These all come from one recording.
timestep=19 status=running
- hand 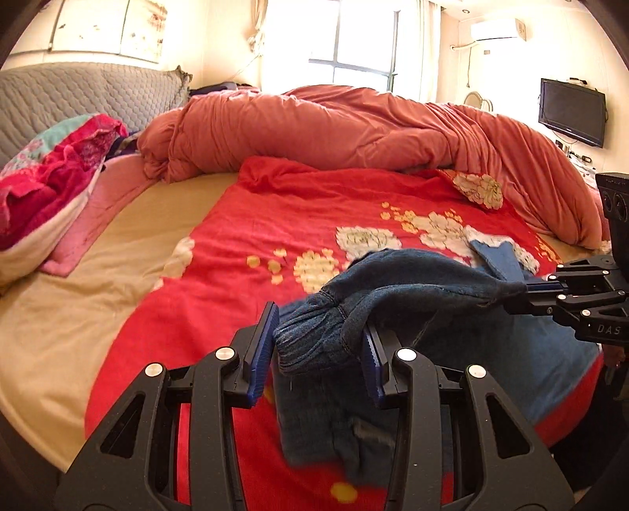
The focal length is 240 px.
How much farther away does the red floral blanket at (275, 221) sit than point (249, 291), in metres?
Approx. 0.145 metres.
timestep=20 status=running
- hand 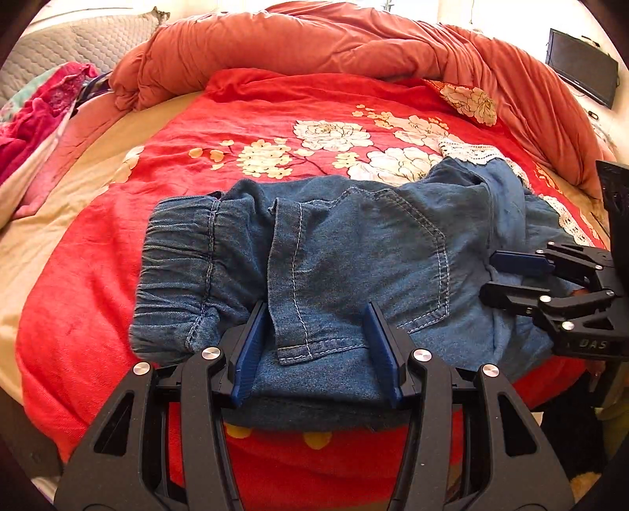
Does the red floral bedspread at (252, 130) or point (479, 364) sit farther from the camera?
The red floral bedspread at (252, 130).
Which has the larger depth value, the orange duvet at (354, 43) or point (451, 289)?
The orange duvet at (354, 43).
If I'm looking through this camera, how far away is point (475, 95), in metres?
Approx. 0.395 metres.
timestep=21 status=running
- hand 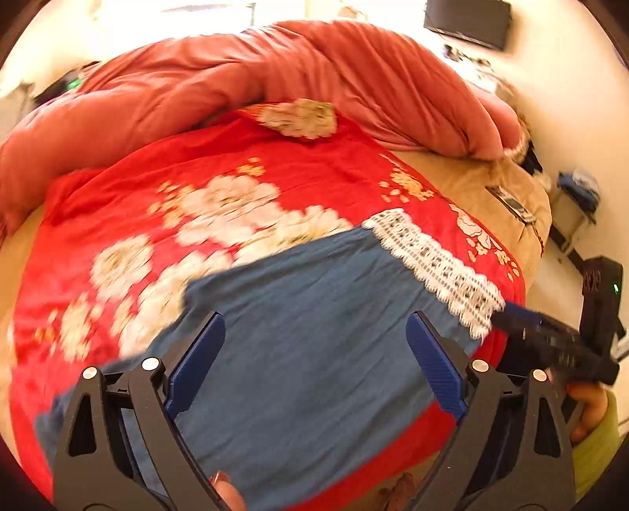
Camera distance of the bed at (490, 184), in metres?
Approx. 0.513 metres.
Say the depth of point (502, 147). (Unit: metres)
Approx. 0.479 metres.
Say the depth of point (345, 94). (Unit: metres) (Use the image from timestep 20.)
Approx. 0.441 metres.
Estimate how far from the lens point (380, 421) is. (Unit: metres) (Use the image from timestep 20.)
Approx. 0.084 metres.
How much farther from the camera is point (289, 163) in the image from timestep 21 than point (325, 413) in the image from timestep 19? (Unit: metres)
0.303 metres.
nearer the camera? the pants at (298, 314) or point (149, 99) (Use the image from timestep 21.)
The pants at (298, 314).
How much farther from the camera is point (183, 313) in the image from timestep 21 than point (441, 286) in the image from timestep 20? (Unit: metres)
0.082 metres.
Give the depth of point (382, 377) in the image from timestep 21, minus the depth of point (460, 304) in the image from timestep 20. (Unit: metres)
0.061 metres.
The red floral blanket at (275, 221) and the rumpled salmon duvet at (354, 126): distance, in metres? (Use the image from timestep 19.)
Approx. 0.388 metres.
